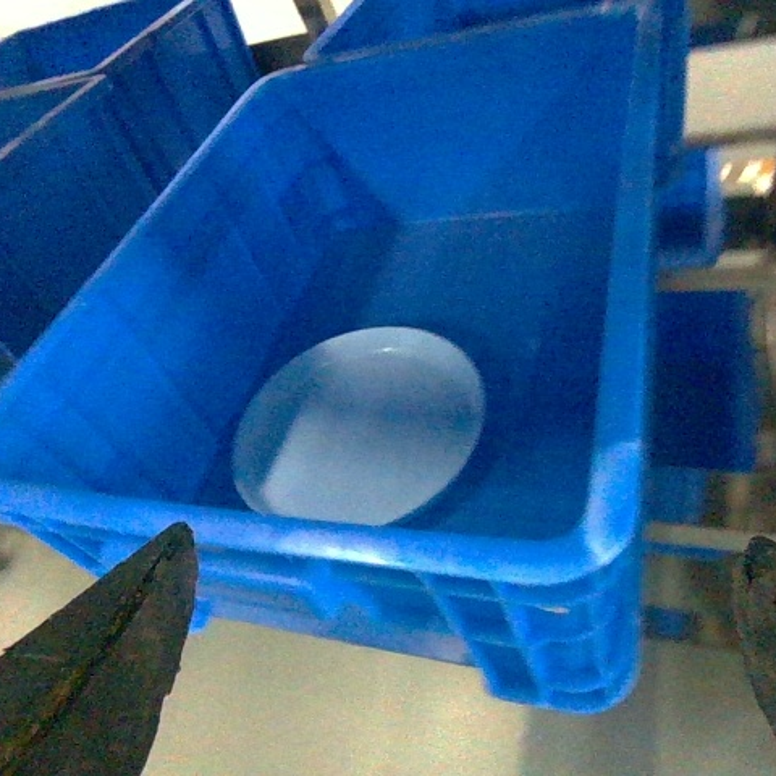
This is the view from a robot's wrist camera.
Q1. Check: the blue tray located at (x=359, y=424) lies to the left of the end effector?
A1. yes

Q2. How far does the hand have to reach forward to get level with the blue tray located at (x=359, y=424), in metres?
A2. approximately 0.329 metres

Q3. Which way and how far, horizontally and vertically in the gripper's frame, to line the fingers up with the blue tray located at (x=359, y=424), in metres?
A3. left 0.048 metres, down 0.184 metres

